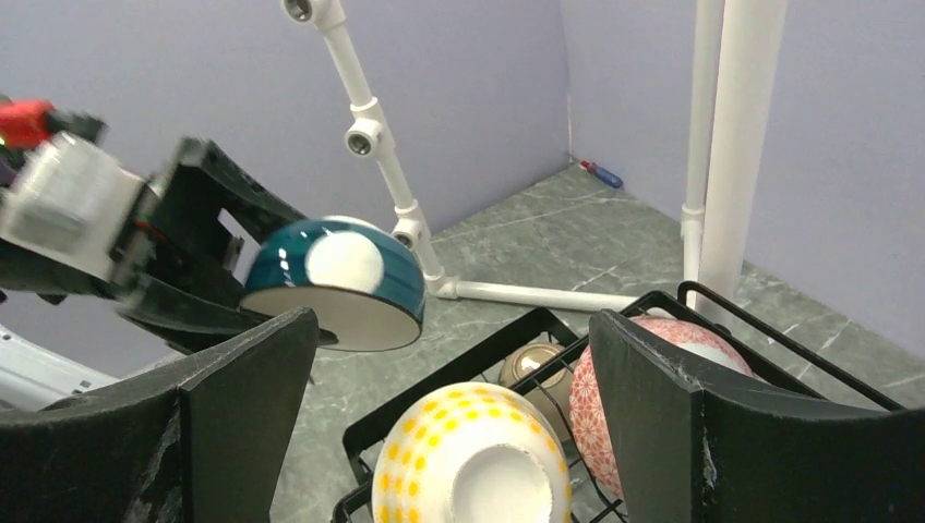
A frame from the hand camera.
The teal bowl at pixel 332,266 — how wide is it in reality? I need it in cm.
approximately 7.1 centimeters
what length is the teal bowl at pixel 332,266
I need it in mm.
approximately 102 millimeters
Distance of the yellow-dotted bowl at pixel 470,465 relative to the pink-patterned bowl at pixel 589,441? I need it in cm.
approximately 7.6 centimeters
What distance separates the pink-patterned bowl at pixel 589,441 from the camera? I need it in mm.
approximately 267 millimeters
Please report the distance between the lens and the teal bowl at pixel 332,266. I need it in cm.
approximately 25.8 centimeters
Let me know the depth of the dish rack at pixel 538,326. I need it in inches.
approximately 24.0 inches
